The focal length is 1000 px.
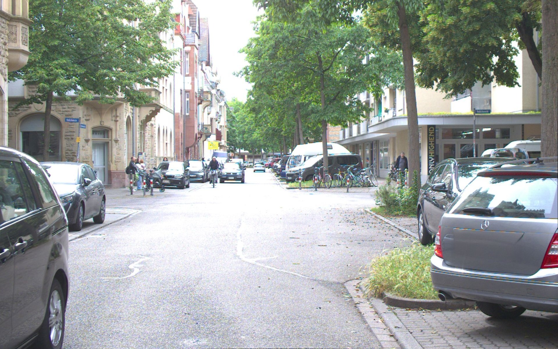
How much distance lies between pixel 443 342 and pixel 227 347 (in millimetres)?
1765

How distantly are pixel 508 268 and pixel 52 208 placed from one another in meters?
3.55

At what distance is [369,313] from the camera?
380 inches

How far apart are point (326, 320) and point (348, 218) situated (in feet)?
48.8

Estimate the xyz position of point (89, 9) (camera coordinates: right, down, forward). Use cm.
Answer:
(-738, -630, 3905)

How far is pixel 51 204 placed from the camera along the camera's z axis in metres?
7.51

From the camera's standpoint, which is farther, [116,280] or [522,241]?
[116,280]

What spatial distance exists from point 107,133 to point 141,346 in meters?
44.0

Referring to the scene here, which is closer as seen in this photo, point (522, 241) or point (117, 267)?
point (522, 241)

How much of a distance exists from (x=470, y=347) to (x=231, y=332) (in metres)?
2.04

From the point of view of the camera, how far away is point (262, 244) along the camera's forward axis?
17.2 metres

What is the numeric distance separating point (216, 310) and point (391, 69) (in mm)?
42800

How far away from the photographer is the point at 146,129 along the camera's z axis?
5502 centimetres

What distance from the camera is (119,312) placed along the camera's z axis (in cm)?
981

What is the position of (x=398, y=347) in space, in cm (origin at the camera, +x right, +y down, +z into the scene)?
(97, 141, 800)

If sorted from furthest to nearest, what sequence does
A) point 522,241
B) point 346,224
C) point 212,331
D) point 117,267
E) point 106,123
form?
point 106,123
point 346,224
point 117,267
point 212,331
point 522,241

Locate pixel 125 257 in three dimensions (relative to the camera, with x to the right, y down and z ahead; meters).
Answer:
(-2.34, 1.32, 15.35)

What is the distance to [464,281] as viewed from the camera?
8.04 meters

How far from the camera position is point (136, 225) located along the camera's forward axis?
22.4 m

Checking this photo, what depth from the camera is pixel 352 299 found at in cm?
1064

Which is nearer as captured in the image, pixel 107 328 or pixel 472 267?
pixel 472 267

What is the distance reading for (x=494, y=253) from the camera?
794 cm

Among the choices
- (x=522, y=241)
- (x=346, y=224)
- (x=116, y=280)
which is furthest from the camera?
(x=346, y=224)
